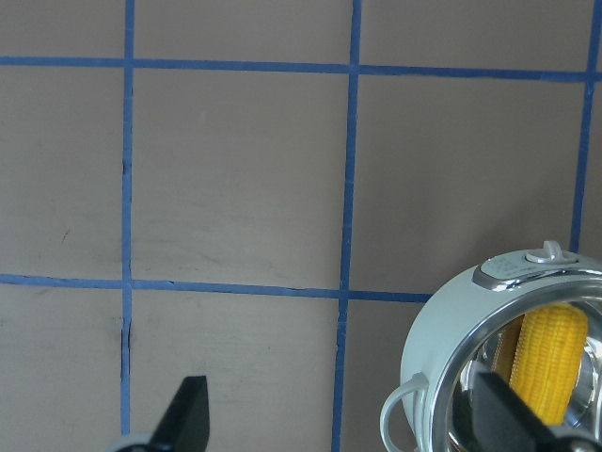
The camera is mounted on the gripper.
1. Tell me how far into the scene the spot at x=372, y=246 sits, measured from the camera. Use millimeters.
468 millimeters
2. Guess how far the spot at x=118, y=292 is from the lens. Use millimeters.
483 millimeters
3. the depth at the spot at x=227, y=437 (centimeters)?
49.1 centimeters
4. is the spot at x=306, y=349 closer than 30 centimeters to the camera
No
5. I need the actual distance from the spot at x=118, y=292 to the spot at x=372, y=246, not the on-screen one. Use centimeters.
28.4 centimeters
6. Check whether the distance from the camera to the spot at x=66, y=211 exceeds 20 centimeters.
Yes
